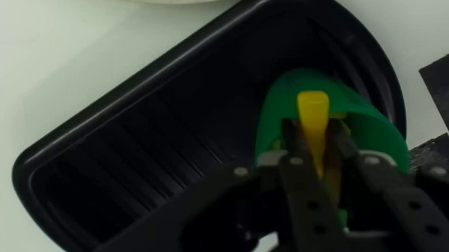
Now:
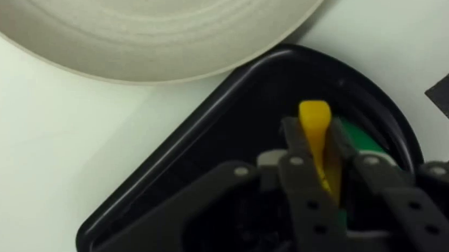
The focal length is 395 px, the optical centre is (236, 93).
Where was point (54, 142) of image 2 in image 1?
[2, 51]
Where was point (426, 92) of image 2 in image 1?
[420, 70]
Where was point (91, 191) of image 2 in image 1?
[38, 117]
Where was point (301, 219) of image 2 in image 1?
on the gripper
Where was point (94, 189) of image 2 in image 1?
[42, 115]
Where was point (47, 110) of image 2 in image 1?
[0, 11]
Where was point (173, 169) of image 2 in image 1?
[140, 106]
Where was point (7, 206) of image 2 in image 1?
out of view
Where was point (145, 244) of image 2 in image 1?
on the gripper
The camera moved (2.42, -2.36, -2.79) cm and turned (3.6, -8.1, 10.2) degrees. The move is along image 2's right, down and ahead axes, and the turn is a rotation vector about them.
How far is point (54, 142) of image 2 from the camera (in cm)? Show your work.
In image 1: (2, 51)
Lens distortion: small
With the camera's turn undone = (2, 51) rotated by (-3.6, 8.1, -10.2) degrees = (71, 112)
Parallax in y = 112 - 142 = -30 px
Pixels from centre = 112 - 93 = 19 px
Depth = (focal length * move down - pixels from centre * move ahead) / parallax = (395 * (-2.36) - 19 * (-2.79)) / (-30) = (-932.2 - (-53.01)) / (-30) = -879.19 / (-30) = 29.3 cm
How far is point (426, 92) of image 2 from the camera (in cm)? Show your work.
In image 1: (420, 70)
Lens distortion: small
With the camera's turn undone = (420, 70) rotated by (-3.6, 8.1, -10.2) degrees = (486, 54)
Parallax in x = 486 - 426 = 60 px
Pixels from centre = 486 - 236 = 250 px
Depth = (focal length * move right - pixels from centre * move ahead) / parallax = (395 * 2.42 - 250 * (-2.79)) / 60 = (955.9 - (-697.5)) / 60 = 1653.4 / 60 = 27.6 cm
